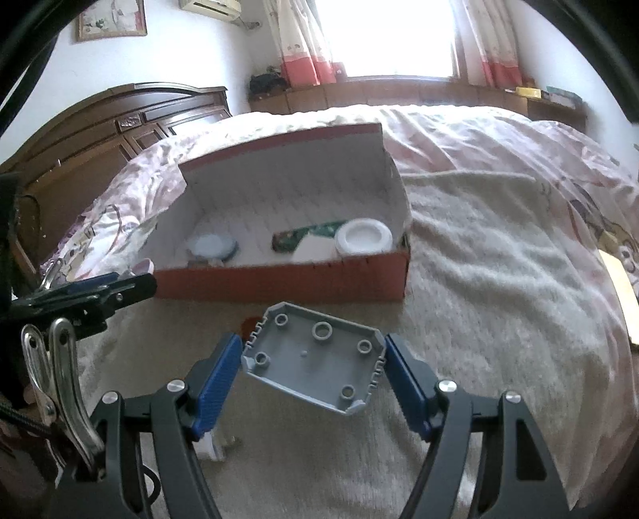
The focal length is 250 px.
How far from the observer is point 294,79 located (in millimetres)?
1862

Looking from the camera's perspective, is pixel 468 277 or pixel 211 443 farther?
pixel 468 277

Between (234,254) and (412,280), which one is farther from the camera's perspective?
(234,254)

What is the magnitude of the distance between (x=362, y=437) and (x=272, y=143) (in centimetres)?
29.4

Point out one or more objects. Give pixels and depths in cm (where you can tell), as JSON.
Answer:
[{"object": "dark wooden headboard", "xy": [119, 119]}, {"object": "cream blanket", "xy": [479, 279], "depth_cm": 16.9}, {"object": "grey cover", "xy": [315, 359], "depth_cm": 11.2}, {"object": "red cardboard box", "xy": [279, 279], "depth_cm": 17.8}]

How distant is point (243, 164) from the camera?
0.926 ft

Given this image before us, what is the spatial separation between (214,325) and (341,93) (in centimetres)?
235.6

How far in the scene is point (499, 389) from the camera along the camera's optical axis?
4.44 inches

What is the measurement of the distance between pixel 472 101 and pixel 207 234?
2518 mm

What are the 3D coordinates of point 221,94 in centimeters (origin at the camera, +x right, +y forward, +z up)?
(-72.9, 154.4, 149.3)

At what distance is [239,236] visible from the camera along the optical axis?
27.7 centimetres

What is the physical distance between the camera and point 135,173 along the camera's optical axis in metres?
0.549

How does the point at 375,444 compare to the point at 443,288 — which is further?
the point at 443,288

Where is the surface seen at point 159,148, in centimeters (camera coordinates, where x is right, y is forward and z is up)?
(-50.1, 63.0, 41.6)

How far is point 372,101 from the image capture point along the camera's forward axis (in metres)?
1.773

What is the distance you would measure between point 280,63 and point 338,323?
113.72 inches

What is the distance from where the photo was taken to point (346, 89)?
1.757 m

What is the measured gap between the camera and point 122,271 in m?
0.292
